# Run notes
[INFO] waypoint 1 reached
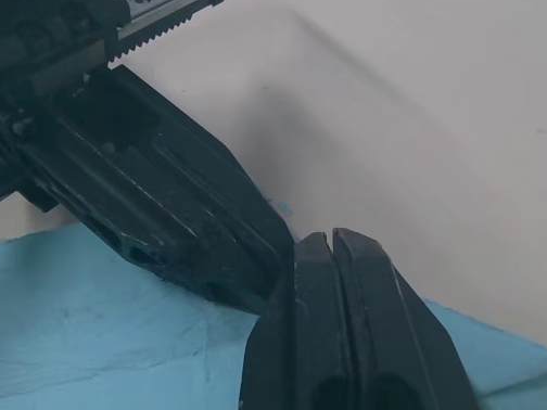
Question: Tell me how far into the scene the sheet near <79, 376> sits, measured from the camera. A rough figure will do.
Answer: 10cm

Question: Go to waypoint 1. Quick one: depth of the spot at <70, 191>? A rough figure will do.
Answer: 9cm

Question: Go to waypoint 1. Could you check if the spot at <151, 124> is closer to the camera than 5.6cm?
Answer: no

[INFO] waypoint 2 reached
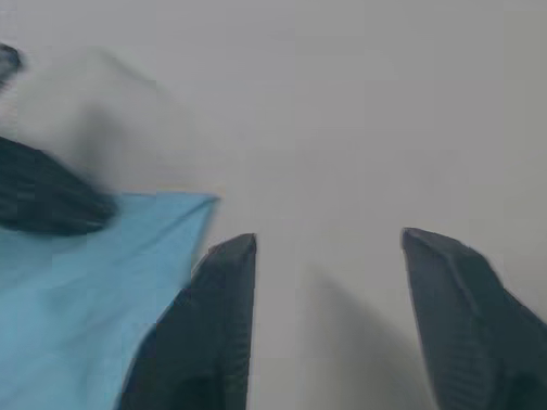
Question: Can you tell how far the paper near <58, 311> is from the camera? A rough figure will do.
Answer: 18cm

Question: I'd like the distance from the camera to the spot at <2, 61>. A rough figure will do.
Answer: 20cm

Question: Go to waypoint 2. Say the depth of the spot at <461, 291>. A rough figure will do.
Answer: 7cm

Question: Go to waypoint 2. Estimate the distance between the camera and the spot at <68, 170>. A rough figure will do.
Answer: 18cm

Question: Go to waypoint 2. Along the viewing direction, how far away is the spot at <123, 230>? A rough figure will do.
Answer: 18cm

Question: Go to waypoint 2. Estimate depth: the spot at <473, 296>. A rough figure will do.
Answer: 6cm

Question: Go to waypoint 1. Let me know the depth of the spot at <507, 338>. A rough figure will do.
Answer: 9cm

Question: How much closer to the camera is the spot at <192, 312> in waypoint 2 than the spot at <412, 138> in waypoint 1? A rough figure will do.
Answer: 6cm

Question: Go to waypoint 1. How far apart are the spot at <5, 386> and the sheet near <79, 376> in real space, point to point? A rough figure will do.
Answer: 2cm

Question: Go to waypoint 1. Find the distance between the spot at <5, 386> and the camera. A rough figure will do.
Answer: 10cm

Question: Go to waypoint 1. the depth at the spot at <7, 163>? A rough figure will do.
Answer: 10cm

